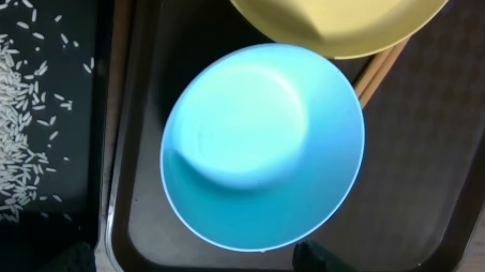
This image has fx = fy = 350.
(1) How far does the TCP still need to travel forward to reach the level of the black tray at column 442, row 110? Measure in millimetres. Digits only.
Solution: 178
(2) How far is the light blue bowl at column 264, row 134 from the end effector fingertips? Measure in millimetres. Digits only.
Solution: 155
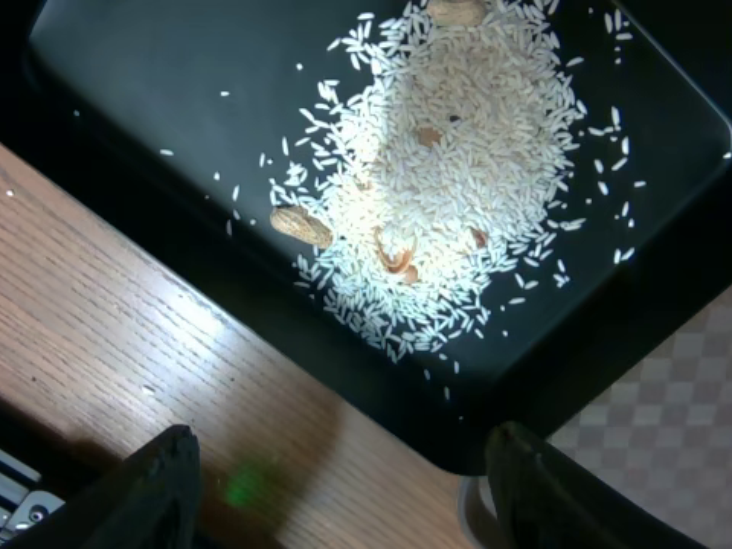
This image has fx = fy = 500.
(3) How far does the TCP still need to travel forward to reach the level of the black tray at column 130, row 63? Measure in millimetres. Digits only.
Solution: 143
